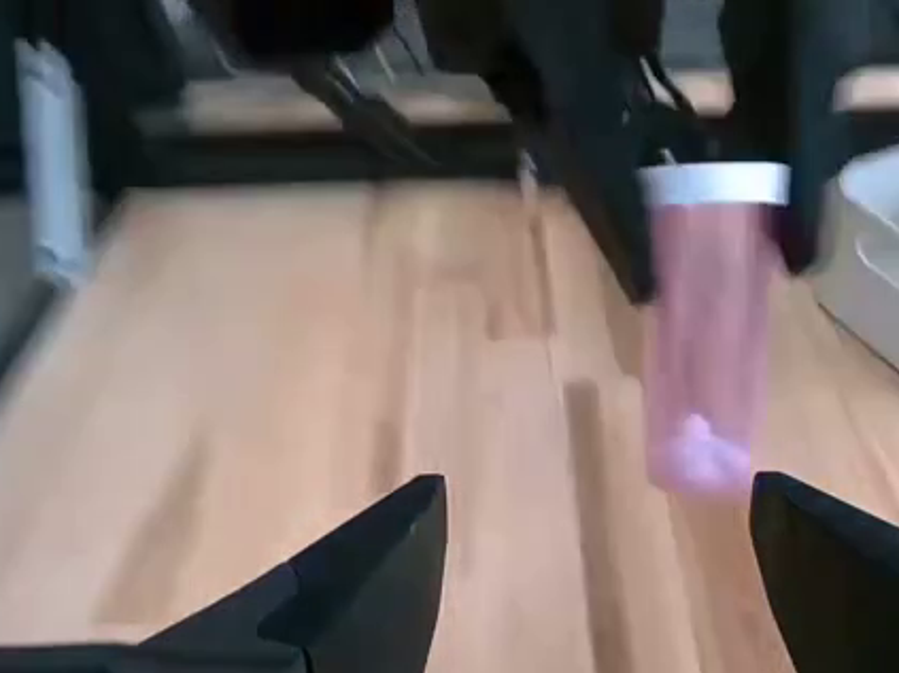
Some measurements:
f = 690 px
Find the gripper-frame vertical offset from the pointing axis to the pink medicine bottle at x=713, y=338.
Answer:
up 1.6 cm
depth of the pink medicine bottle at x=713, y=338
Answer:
13.6 cm
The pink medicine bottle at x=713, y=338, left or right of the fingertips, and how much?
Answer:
right 2.3 cm
